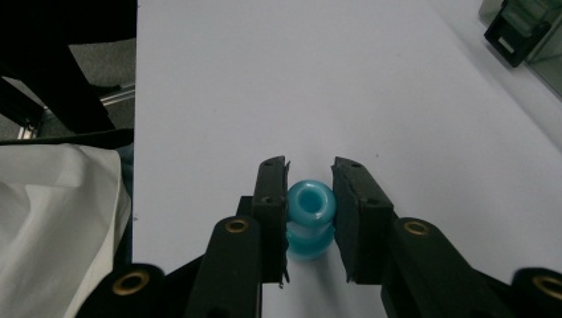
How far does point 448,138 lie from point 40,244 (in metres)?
0.27

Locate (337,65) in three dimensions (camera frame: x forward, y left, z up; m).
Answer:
(0.182, -0.036, 0.060)

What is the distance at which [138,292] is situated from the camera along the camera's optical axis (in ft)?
0.18

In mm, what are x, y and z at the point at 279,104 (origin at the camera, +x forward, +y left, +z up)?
(175, 0, 34)

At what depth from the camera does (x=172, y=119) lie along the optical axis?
0.18 metres

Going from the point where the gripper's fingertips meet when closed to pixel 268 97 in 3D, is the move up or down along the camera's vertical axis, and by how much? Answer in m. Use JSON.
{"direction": "up", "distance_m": 0.047}

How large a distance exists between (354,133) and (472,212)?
0.216ft

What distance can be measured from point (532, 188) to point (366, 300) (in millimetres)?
89

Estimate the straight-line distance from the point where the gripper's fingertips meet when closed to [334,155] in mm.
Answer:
45

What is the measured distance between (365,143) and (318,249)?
7.5 cm

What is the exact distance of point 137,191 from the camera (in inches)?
6.34

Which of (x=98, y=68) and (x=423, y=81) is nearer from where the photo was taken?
(x=423, y=81)

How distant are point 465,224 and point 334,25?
15.0 cm

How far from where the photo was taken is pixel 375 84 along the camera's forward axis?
0.17 metres

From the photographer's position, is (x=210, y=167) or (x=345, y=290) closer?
(x=345, y=290)

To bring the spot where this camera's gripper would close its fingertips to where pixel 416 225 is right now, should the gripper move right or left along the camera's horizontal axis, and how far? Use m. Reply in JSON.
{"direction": "right", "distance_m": 0.024}

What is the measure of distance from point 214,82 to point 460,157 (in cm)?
15.1

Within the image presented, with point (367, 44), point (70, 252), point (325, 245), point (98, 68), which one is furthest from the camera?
point (98, 68)

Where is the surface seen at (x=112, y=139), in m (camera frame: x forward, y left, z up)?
(0.375, 0.220, 0.026)

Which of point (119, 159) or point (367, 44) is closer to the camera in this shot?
point (367, 44)

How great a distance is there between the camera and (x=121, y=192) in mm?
260

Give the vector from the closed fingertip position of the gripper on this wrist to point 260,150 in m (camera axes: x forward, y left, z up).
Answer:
(0.049, 0.020, 0.014)

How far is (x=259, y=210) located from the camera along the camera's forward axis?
74 millimetres

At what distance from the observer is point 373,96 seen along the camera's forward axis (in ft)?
0.55

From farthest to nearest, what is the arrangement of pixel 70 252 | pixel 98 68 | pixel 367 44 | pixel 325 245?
1. pixel 98 68
2. pixel 70 252
3. pixel 367 44
4. pixel 325 245

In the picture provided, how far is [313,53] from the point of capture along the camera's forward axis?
0.19 m

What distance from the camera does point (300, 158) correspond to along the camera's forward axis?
0.505 ft
